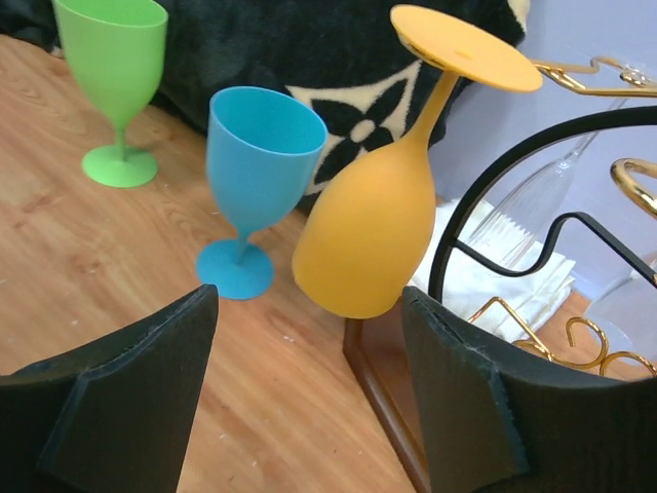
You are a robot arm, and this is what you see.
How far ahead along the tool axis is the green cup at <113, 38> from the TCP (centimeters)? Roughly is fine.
24 cm.
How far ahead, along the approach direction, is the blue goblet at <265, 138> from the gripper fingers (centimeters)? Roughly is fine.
19 cm.
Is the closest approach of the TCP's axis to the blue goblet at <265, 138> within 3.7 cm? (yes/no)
No.
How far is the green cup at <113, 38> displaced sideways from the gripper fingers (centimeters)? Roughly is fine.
Left: 16 cm.
